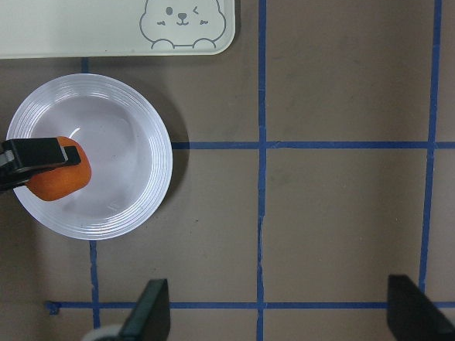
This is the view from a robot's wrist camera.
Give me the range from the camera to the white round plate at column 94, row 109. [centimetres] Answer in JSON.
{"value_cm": 47.6}

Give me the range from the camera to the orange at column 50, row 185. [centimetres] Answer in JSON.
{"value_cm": 39.9}

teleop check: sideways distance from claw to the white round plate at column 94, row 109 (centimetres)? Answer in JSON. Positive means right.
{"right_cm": -22.0}

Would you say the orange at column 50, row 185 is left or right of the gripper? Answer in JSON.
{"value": "left"}

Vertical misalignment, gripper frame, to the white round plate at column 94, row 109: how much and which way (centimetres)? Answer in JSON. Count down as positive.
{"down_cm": -9.0}

